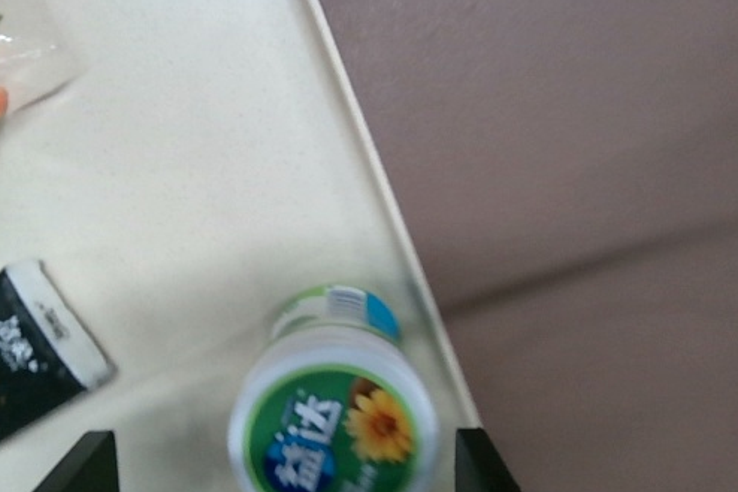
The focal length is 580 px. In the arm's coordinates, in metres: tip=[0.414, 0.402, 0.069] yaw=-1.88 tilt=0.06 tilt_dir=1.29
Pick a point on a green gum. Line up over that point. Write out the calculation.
Green gum: at (335, 435)
Going straight down, the gripper lands at: (292, 432)
Gap right in the image ≈ 0.012 m
Gap up in the image ≈ 0.000 m
Image right, in the arm's axes = (cos(yaw), sin(yaw)) = (cos(-1.88), sin(-1.88)) = (-0.304, -0.953)
Image up, in the arm's axes = (-sin(yaw), cos(yaw)) = (0.953, -0.304)
Move = gap right * image right + gap up * image up = 0.012 * (-0.304, -0.953) + 0.000 * (0.953, -0.304) = (-0.004, -0.011) m
Target = tip + move = (0.414, 0.402) + (-0.004, -0.011) = (0.410, 0.391) m
Distance to move = sqrt((-0.004)^2 + (-0.011)^2) = 0.012 m
Lined up already (within 0.02 m)? 0.012 < 0.02, so yes
